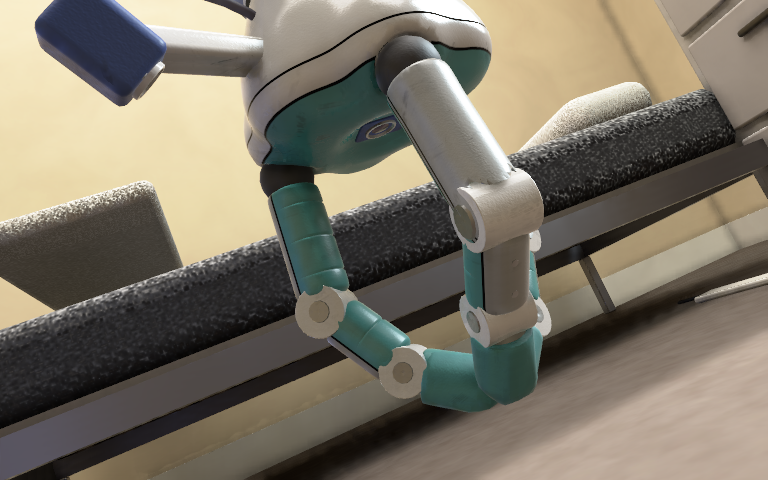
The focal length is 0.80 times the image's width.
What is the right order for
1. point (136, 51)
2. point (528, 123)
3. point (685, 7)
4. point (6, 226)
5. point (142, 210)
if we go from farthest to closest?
point (528, 123), point (685, 7), point (142, 210), point (6, 226), point (136, 51)

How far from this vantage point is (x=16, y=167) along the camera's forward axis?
211.9cm

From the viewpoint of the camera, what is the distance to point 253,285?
112.9 cm

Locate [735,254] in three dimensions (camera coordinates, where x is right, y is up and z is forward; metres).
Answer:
(1.392, -0.057, 2.440)

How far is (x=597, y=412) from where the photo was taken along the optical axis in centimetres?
73.9

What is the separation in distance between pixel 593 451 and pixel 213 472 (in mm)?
1650

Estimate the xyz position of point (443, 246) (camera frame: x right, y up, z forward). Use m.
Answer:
(0.120, -0.013, 1.240)

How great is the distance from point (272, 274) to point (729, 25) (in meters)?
1.16

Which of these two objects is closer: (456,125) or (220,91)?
(456,125)

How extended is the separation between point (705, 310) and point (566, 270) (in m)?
1.25

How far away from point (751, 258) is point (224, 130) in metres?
1.86

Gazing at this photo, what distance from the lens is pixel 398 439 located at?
1290mm

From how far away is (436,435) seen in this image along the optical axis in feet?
3.66

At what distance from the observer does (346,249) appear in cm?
118.6

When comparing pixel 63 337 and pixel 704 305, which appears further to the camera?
pixel 704 305

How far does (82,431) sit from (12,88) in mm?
1725

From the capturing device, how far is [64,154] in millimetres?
2166

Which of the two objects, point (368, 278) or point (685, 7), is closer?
point (368, 278)

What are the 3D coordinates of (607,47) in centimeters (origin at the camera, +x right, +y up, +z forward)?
(102.8, 88.6, 283.5)

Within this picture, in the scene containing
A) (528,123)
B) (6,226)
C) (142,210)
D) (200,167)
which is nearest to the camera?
(6,226)

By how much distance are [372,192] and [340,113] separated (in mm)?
2197

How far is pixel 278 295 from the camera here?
1.14m

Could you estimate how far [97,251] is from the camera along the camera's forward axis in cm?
134.1
